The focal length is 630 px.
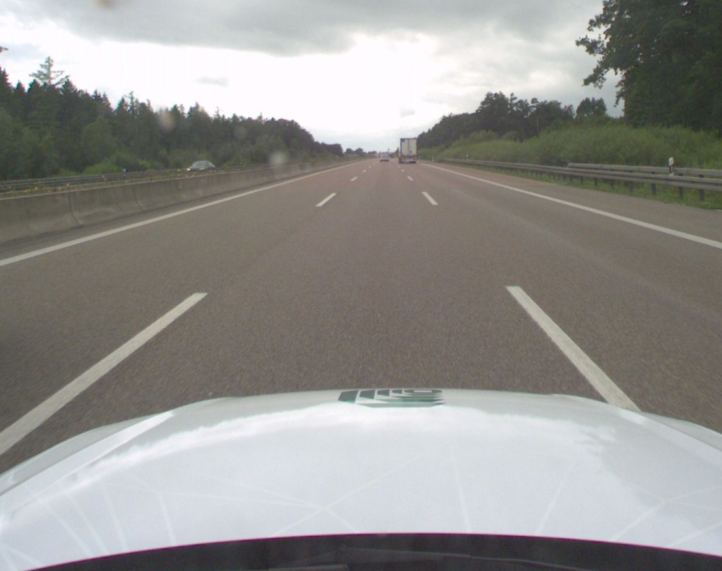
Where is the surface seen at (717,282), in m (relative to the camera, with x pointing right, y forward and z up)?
(4.06, 7.27, 0.04)

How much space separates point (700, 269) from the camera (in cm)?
802

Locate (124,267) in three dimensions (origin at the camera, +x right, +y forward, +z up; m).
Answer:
(-3.29, 8.99, 0.27)

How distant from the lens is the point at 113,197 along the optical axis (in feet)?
52.3

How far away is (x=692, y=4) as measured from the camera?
4625 centimetres

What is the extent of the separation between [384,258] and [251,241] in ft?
10.4

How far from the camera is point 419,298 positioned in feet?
22.4

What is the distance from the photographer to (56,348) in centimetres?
540

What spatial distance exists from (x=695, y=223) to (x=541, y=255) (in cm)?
556

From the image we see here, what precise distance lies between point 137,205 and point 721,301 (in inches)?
583

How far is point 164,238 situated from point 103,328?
6488mm

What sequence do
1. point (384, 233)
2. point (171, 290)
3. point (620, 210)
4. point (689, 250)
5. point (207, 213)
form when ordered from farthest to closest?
point (207, 213), point (620, 210), point (384, 233), point (689, 250), point (171, 290)

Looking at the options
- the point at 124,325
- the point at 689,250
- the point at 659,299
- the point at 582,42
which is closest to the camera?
the point at 124,325

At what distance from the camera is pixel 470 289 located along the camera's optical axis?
720 cm

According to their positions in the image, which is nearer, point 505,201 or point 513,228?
point 513,228

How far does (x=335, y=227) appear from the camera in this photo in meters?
13.5

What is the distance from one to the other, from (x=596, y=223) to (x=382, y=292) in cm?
758

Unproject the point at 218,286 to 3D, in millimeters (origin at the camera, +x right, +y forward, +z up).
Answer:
(-1697, 7691, 23)

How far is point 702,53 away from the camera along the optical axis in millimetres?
46179

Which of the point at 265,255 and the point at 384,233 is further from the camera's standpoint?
the point at 384,233

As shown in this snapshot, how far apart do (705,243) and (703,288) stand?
3.68 m

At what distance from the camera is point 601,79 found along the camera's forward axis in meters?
68.2
